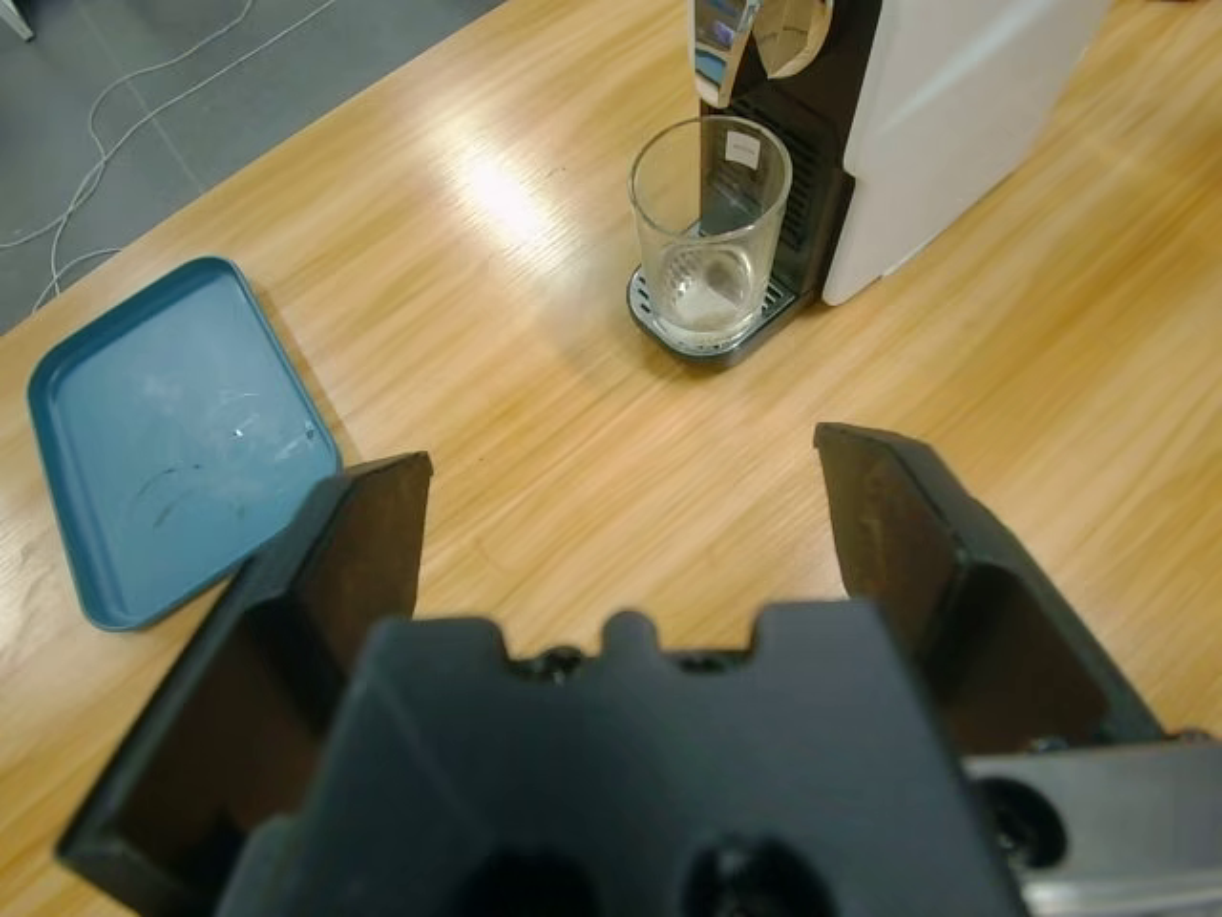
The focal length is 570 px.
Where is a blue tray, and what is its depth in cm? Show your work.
Location: (184, 440)
Edge pixels: (54, 505), (295, 373)
Size in the image = √((295 - 54)² + (505 - 373)²) = 275 px
True size ≈ 17.2 cm
Depth = focal length × true size / size in the image = 570 × 17.2 / 275 = 35.7 cm
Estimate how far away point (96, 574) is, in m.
0.337
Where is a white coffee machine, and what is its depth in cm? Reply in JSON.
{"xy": [902, 104], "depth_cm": 22.6}
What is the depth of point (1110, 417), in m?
0.305
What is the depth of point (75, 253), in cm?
163.6
